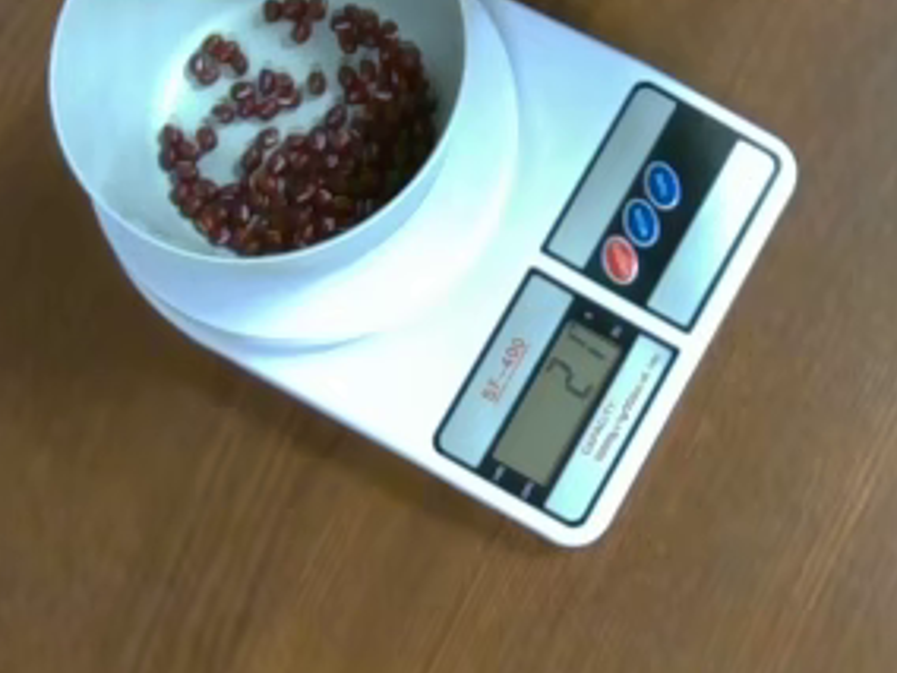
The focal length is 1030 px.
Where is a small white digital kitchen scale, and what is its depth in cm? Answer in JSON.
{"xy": [503, 342], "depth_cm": 33.4}
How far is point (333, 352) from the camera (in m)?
0.33
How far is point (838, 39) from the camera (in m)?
0.36
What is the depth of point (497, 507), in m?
0.33
